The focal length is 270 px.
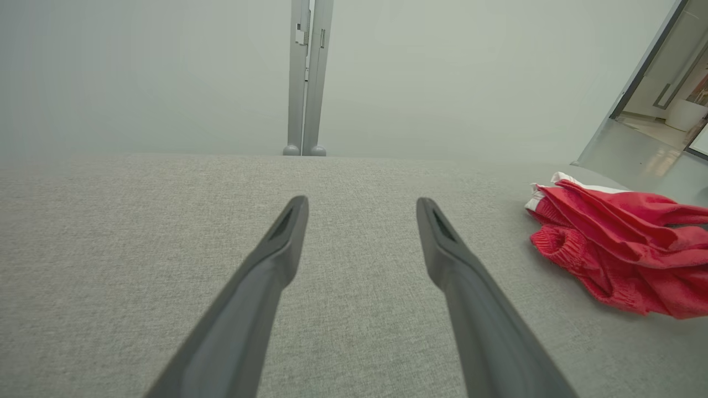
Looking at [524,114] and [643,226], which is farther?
[524,114]

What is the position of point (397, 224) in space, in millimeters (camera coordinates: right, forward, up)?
(44, 267, -35)

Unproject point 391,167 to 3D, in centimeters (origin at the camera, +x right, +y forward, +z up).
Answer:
(5.6, 38.8, 3.1)

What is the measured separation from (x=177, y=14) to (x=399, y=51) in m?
0.443

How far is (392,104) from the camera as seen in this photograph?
67.5cm

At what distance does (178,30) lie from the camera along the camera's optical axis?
0.486 meters

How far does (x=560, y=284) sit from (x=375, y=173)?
0.743 feet

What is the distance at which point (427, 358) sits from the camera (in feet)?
0.543

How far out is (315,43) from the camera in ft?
1.833

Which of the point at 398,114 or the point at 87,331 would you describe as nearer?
the point at 87,331

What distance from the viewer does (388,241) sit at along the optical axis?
0.802 ft

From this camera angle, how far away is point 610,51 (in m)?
0.737

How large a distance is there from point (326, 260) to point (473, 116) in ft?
2.286

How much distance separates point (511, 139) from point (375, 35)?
21.54 inches

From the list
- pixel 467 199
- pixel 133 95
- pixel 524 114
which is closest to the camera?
pixel 467 199

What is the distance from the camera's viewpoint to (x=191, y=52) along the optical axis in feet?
1.676

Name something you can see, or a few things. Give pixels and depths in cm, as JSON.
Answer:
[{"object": "garment", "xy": [619, 260], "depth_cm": 21.4}, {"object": "grey post", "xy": [315, 79], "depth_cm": 59.9}]

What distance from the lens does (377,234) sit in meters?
0.250
